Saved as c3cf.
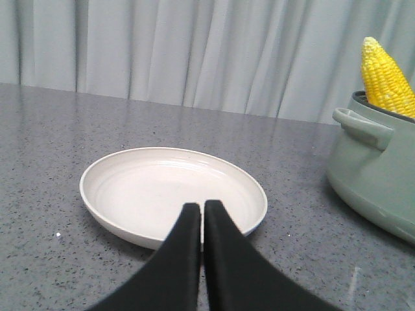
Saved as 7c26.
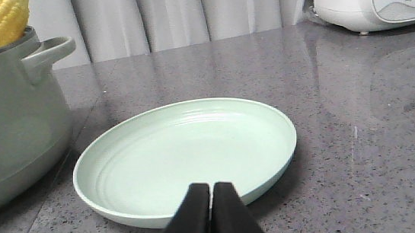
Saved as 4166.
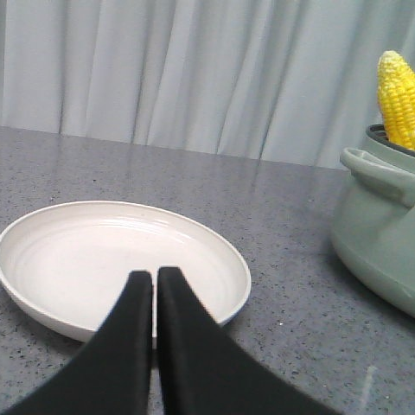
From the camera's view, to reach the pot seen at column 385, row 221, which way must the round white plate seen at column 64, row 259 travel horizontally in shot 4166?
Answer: right
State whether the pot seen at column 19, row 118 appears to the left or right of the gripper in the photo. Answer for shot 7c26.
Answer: left
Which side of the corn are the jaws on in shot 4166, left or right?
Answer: left
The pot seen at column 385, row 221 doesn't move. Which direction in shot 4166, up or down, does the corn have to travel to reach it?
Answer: down
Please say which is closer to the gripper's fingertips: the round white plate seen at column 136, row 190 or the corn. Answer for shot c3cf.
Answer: the round white plate
